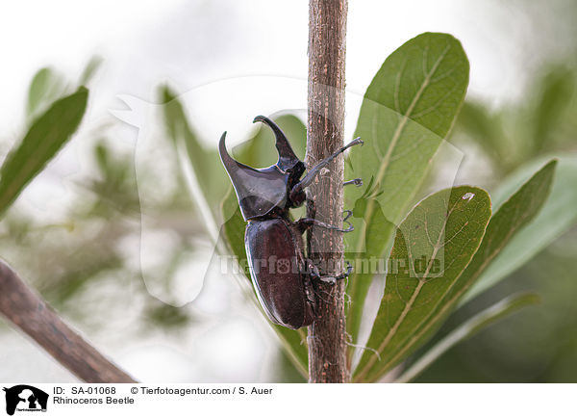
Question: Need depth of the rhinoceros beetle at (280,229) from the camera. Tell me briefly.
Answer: I'd estimate 175mm.

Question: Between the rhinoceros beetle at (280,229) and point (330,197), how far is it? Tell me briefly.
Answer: Approximately 30mm.

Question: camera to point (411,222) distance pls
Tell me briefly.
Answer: About 146mm from the camera.

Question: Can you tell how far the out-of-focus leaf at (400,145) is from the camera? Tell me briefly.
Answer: The out-of-focus leaf at (400,145) sits about 163mm away.

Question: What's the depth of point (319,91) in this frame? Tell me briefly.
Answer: Approximately 141mm.

